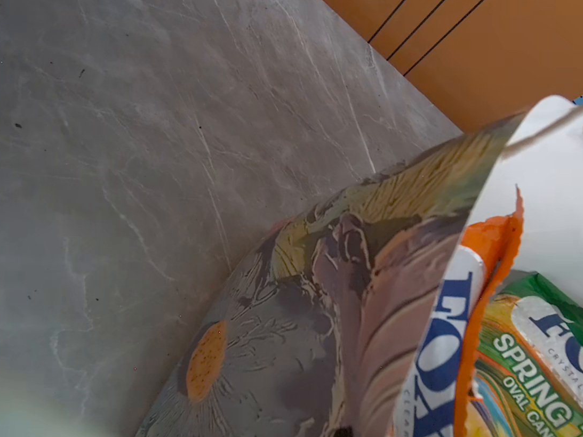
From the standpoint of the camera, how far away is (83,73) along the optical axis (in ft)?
1.105

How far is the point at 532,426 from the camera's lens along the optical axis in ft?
0.455

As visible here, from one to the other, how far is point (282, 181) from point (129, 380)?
0.211 metres

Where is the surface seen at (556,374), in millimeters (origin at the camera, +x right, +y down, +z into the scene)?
(123, 68, 143)

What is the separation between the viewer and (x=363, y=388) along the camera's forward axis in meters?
0.082

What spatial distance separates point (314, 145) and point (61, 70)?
22.6 cm

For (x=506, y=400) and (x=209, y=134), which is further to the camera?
(x=209, y=134)

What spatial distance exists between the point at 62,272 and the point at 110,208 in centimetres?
5.4

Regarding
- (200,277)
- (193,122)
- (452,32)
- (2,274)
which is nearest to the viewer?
(2,274)

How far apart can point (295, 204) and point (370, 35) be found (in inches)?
12.12

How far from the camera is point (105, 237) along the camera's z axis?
302 millimetres

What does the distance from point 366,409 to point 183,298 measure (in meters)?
0.253

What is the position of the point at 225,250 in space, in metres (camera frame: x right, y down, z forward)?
(-0.056, 0.028, 0.337)

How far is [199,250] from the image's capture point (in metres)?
0.327

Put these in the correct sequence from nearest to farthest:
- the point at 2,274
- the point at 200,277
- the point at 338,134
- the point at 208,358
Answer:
1. the point at 208,358
2. the point at 2,274
3. the point at 200,277
4. the point at 338,134

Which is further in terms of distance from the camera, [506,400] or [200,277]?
[200,277]

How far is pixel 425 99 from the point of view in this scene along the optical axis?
0.552 metres

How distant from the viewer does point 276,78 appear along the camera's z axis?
1.396 ft

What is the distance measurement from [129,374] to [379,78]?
1.465 feet

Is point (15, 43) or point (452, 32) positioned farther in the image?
point (452, 32)

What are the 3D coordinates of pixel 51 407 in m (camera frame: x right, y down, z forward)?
(-0.150, 0.116, 0.256)

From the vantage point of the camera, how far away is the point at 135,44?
365mm

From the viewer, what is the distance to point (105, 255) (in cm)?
29.8
